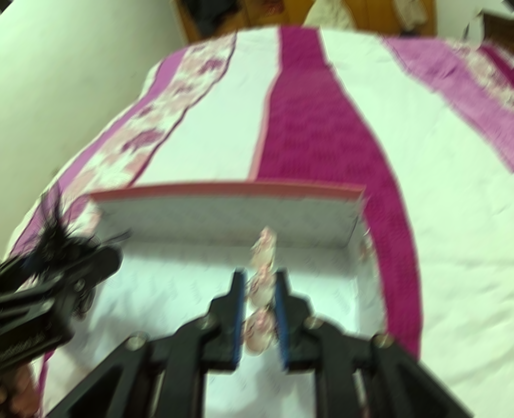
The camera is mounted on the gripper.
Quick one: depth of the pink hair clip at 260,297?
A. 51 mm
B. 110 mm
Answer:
B. 110 mm
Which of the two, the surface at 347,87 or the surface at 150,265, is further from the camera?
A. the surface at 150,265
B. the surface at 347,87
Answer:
B. the surface at 347,87
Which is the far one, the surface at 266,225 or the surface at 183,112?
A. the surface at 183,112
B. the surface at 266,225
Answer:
A. the surface at 183,112
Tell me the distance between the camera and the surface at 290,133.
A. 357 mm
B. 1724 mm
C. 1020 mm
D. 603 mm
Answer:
A. 357 mm
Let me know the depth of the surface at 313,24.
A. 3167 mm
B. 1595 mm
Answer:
B. 1595 mm
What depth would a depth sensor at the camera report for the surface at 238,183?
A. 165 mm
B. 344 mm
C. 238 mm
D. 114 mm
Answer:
A. 165 mm
